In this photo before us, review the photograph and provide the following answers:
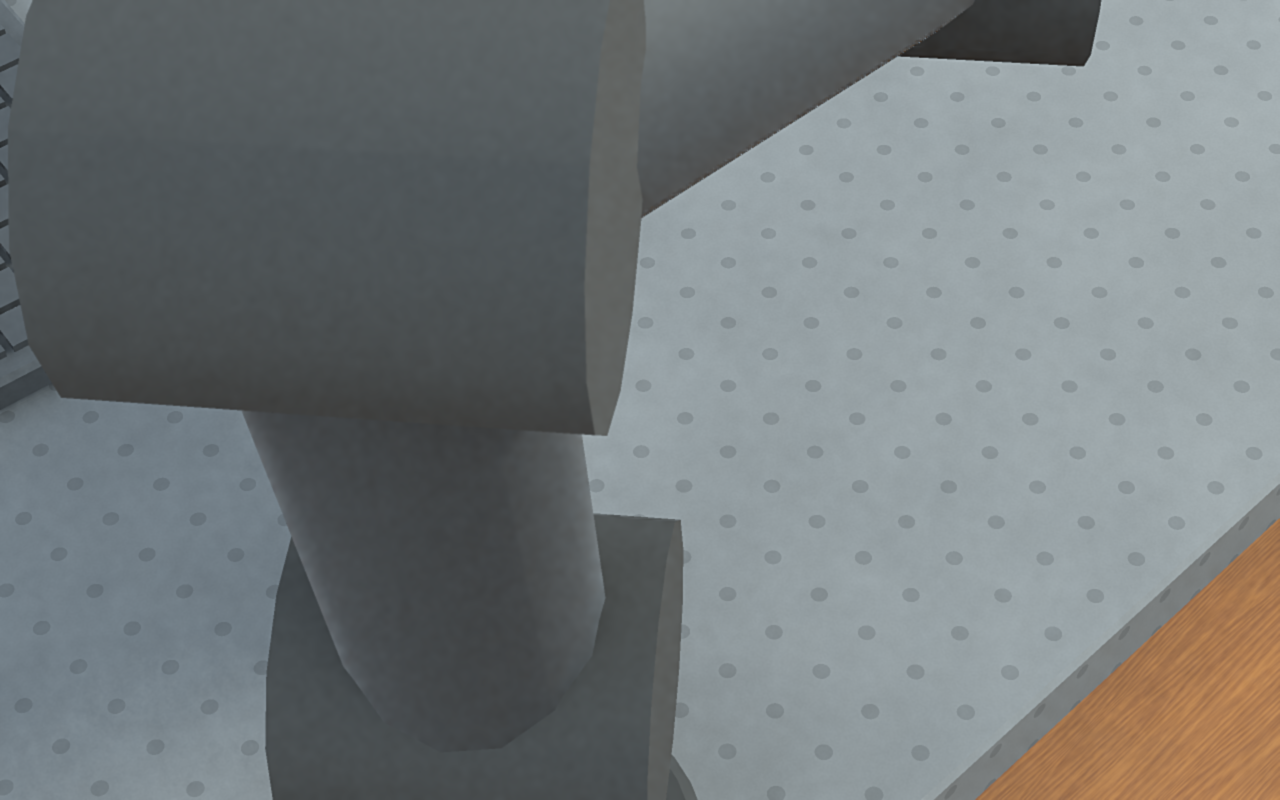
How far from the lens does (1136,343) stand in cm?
79.8

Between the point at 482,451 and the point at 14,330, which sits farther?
the point at 14,330

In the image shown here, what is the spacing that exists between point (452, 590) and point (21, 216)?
136 millimetres

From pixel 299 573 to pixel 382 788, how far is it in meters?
0.05

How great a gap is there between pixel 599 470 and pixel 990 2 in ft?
0.83

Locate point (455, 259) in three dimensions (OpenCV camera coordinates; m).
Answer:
(-0.028, -0.021, 0.350)

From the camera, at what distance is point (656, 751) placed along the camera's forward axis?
1.811 ft

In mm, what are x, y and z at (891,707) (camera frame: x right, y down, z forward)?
(77, 94, 706)

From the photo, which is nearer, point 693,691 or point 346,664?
point 346,664

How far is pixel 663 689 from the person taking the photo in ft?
1.84

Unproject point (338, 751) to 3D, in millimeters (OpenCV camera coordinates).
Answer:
(-70, 82, 538)

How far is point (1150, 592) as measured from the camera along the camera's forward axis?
73.1 cm

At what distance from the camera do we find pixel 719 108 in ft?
1.45

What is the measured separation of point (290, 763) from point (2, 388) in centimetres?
29.2

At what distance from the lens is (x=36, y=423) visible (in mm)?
789

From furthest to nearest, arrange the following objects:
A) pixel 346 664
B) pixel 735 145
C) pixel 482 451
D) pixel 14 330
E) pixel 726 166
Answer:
pixel 726 166 → pixel 14 330 → pixel 346 664 → pixel 735 145 → pixel 482 451

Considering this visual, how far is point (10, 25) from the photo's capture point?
90.3cm

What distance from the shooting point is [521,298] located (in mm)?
352

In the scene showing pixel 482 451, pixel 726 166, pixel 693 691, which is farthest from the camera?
pixel 726 166

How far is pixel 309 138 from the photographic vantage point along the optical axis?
34.9cm

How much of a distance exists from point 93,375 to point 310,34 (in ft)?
0.23

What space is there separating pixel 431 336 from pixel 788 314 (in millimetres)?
462
